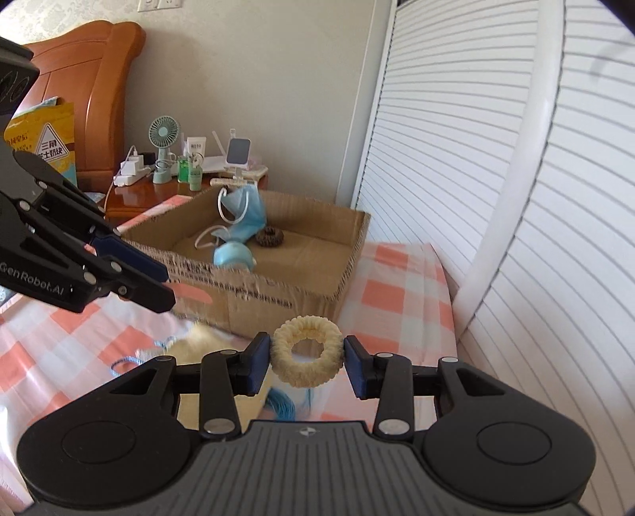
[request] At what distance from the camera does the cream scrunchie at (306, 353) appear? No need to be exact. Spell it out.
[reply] Two hundred sixty-nine millimetres.
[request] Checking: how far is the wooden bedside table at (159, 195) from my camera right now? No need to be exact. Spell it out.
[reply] Seven hundred twenty-one millimetres.
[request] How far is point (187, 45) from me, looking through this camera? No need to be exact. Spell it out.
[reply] Seven hundred twenty-three millimetres.
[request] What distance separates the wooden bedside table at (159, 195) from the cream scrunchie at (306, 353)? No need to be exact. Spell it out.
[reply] Six hundred seventy-three millimetres.
